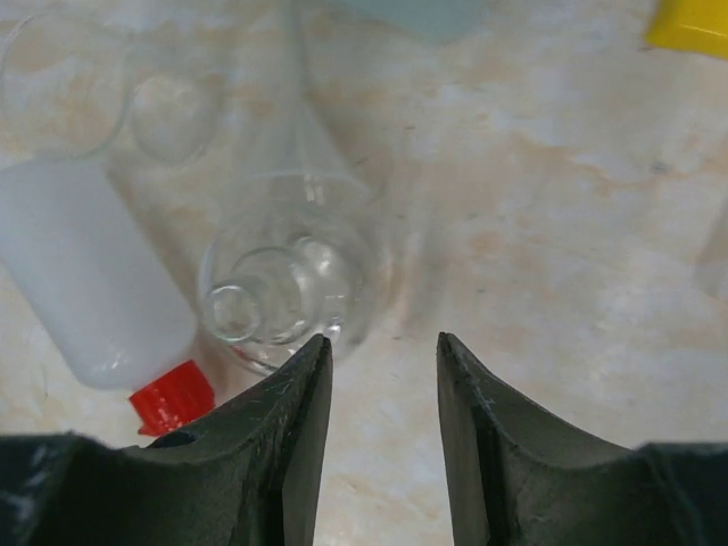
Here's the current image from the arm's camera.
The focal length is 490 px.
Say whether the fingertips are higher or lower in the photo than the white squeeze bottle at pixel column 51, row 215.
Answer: lower
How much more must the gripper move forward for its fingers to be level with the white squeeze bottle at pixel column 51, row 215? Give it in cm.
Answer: 8.1 cm
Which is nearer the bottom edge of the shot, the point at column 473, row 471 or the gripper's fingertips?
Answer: the point at column 473, row 471
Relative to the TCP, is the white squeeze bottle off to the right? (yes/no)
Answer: no
